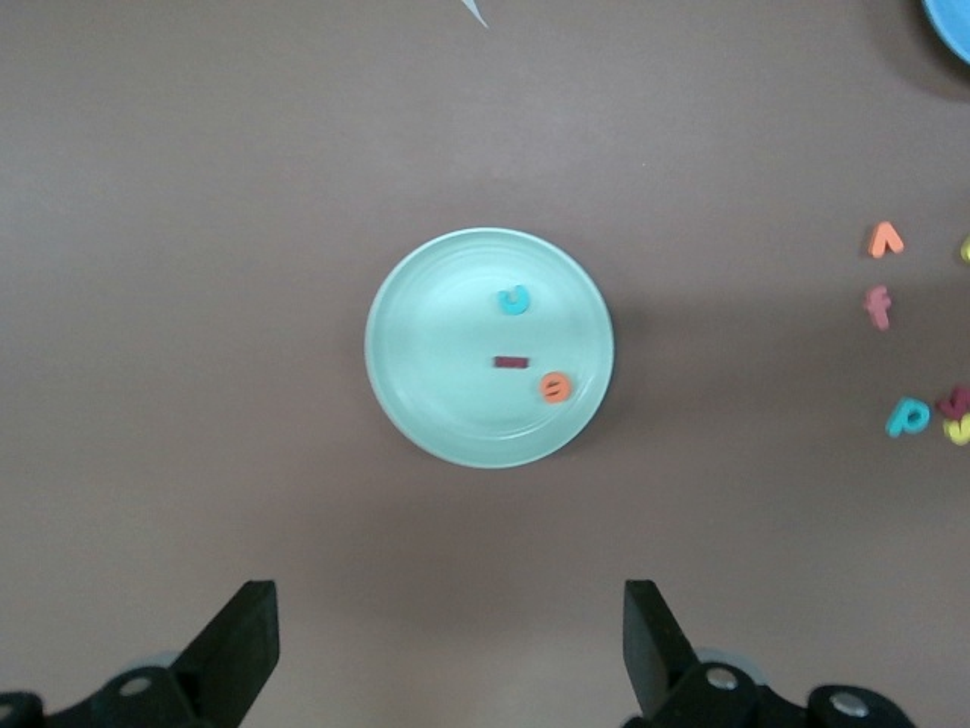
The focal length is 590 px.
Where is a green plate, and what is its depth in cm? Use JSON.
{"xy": [440, 322], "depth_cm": 48.5}
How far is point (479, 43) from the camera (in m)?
0.435
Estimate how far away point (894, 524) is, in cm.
50.3
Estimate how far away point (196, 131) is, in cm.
46.9
